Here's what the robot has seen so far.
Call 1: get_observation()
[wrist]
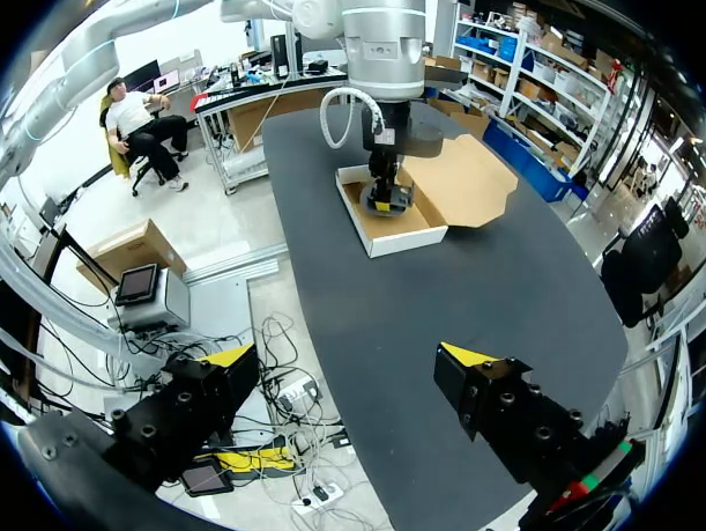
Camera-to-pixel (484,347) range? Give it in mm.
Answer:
Around 312 mm.
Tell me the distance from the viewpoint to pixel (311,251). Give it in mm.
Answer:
Around 397 mm.
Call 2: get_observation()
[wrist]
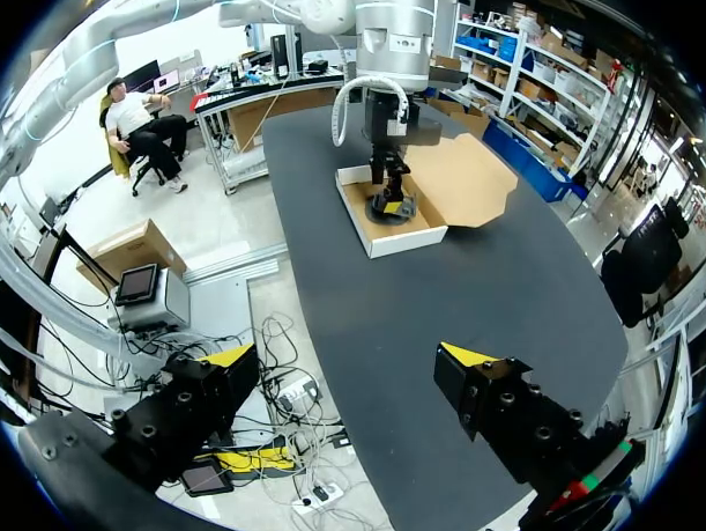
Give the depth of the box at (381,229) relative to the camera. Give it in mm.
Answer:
Around 428 mm.
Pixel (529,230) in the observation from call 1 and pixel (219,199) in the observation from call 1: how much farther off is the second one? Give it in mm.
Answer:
Around 1120 mm.
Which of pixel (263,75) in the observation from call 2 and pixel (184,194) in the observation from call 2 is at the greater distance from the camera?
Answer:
Pixel (184,194) in the observation from call 2.
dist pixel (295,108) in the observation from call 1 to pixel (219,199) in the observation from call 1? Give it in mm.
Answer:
Around 864 mm.
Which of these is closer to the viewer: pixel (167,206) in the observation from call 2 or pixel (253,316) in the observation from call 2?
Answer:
Pixel (253,316) in the observation from call 2.
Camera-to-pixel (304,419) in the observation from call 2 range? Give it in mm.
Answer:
Around 840 mm.
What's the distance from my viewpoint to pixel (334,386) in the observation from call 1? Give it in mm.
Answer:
Around 283 mm.
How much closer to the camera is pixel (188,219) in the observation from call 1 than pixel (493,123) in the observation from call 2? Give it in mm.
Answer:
643 mm.
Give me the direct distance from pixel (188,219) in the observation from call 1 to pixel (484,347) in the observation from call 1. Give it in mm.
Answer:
Around 1884 mm.
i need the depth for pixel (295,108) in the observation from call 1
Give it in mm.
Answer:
Around 1387 mm.
